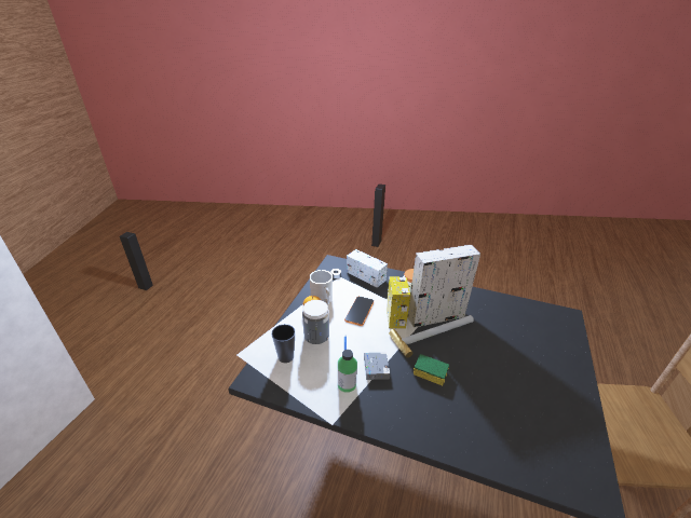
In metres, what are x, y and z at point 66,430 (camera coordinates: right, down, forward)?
(-1.461, 0.896, 2.005)

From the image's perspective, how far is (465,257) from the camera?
48.27 inches

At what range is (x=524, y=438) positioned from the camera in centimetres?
101.2

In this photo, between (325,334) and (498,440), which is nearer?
(498,440)

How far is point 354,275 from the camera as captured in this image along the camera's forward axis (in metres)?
1.588

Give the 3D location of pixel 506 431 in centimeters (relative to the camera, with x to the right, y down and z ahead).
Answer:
(43.3, 46.2, 102.9)

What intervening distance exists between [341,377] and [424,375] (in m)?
0.258

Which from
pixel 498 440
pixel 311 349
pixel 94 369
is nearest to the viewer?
pixel 498 440

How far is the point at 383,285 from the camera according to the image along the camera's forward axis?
1542mm

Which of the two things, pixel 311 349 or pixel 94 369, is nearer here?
pixel 311 349

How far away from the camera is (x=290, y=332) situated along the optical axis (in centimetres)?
120.5

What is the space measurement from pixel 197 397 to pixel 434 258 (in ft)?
5.511

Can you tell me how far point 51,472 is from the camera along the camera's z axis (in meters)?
1.829

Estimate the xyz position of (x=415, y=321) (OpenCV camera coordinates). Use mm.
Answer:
(241, 215, 1328)

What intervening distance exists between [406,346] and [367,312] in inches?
8.53

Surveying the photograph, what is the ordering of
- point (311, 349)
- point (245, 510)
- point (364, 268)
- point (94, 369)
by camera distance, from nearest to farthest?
point (311, 349) < point (364, 268) < point (245, 510) < point (94, 369)

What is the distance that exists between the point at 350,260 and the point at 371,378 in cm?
54.3

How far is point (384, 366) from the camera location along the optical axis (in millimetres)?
1170

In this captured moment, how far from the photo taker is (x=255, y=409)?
2.119 m

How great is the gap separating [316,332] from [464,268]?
0.526 metres

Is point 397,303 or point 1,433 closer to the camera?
point 397,303

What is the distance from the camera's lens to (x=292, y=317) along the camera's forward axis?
4.527 ft

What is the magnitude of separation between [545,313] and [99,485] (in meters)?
2.100
